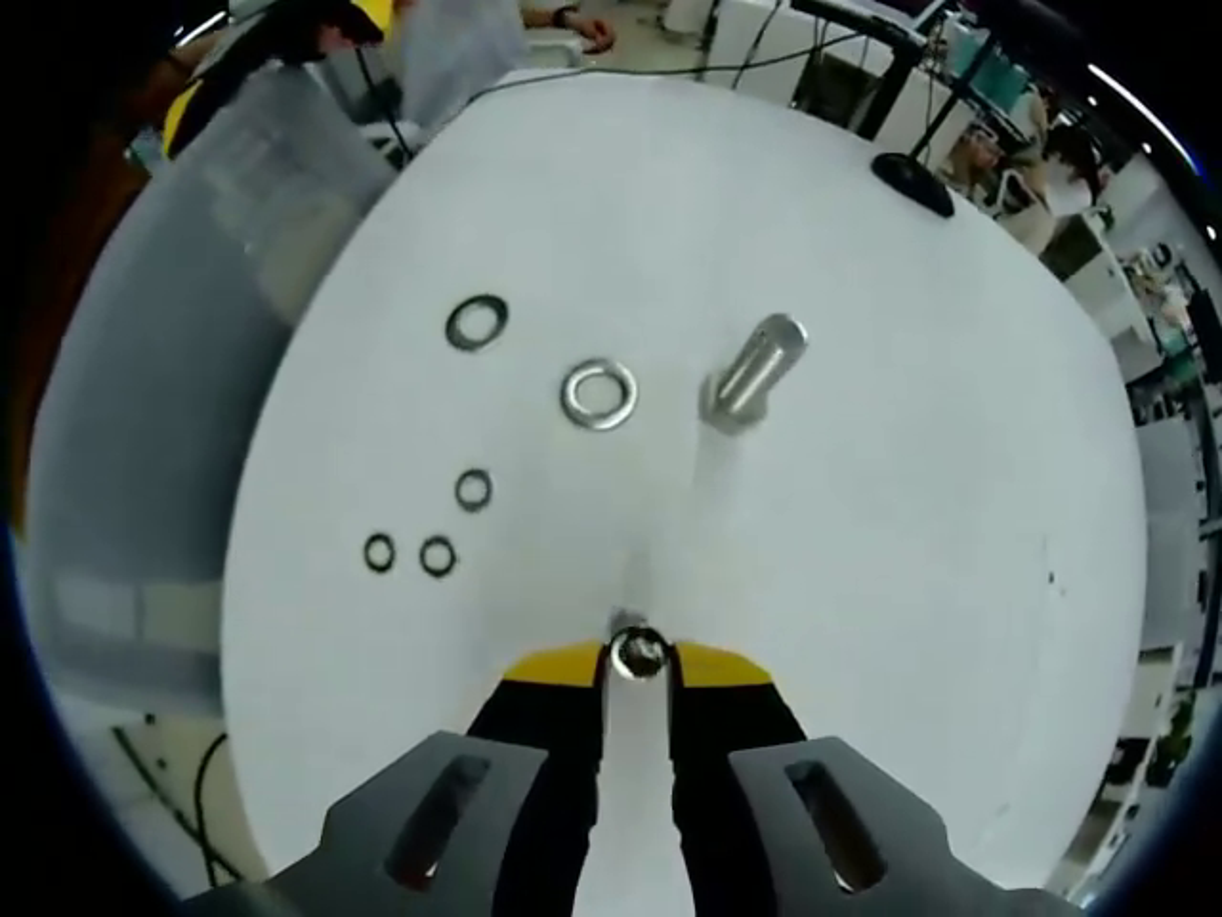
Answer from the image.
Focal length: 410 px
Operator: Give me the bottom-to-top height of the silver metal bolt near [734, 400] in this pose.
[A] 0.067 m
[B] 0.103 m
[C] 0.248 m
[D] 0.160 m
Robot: A
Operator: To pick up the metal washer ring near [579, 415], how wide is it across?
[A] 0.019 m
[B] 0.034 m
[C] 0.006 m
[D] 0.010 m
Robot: B
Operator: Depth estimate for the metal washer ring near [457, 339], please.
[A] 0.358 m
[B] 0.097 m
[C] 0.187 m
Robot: C
